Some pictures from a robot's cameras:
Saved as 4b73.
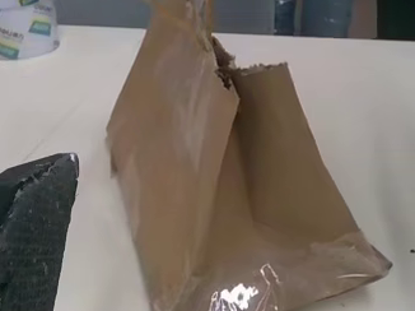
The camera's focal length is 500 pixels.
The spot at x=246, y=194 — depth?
25.8cm
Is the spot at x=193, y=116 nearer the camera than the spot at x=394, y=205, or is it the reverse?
The spot at x=193, y=116
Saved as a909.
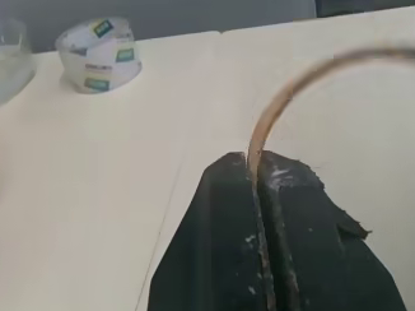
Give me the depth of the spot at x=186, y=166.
44.3cm
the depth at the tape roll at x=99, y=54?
55.6cm
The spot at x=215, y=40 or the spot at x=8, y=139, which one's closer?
The spot at x=8, y=139
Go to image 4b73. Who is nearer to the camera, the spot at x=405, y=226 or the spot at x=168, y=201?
The spot at x=168, y=201
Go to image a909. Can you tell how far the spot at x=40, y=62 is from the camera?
69.0cm
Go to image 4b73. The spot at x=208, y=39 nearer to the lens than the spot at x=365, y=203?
Yes
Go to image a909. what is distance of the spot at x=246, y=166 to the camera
8.3cm
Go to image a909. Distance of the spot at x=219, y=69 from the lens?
56.5cm
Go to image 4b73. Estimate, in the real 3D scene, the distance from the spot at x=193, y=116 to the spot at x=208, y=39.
3.7cm
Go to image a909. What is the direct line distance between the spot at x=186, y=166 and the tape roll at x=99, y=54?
19.6cm
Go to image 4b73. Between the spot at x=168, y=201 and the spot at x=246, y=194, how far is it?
4.0cm
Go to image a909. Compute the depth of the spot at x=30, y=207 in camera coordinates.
44.5cm
